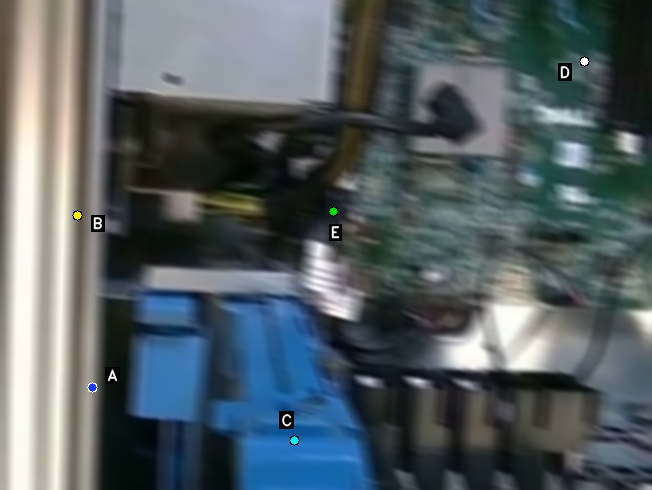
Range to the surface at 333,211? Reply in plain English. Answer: The distance from the camera to the surface at 333,211 is 334 mm.
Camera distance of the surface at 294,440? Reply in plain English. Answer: The surface at 294,440 sits 125 mm from the camera.
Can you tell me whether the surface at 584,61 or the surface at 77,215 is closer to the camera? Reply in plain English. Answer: Weighing the surface at 584,61 against the surface at 77,215 for camera distance, the nearer is the surface at 77,215.
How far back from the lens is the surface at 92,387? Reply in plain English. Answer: The estimated depth of the surface at 92,387 from the camera is 223 mm.
